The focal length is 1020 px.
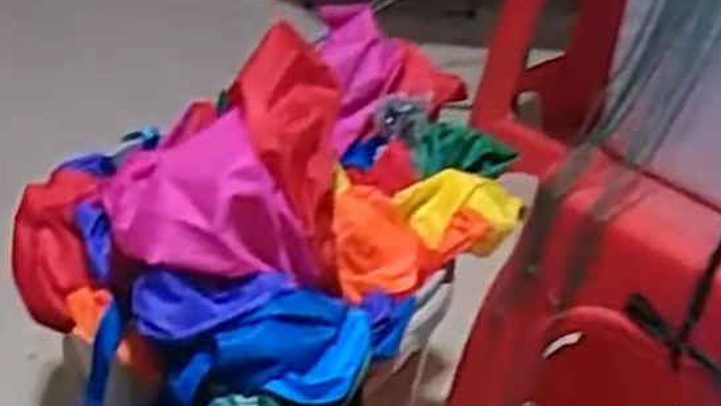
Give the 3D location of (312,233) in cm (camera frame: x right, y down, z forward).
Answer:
(-3.6, 2.3, 76.2)

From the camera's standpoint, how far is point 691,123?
0.685m

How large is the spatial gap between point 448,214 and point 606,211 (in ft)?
0.697

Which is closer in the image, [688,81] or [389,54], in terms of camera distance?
[688,81]

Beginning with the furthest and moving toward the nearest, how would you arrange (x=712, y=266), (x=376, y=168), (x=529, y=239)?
(x=376, y=168), (x=529, y=239), (x=712, y=266)

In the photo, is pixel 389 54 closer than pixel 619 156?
No

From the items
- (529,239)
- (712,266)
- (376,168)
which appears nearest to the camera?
(712,266)

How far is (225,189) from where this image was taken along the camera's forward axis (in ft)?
2.284

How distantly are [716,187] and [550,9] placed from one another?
1056 millimetres

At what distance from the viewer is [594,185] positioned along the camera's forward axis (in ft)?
2.310

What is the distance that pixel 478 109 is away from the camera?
168.9cm

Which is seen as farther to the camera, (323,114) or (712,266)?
(323,114)

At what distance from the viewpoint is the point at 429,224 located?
2.969 ft

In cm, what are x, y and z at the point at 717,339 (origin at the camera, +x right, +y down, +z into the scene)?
(23.1, 8.8, 65.6)

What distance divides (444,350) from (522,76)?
2.000 ft

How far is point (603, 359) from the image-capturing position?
1.070 meters

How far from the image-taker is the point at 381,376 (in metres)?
0.805

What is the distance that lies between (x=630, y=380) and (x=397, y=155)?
384 mm

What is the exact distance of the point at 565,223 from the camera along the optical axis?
2.376 ft

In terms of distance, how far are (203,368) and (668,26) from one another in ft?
1.310

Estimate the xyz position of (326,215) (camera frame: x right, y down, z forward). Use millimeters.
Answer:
(-26, 9, 772)

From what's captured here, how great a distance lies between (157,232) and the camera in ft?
2.255

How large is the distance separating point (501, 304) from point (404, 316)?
9.0 centimetres
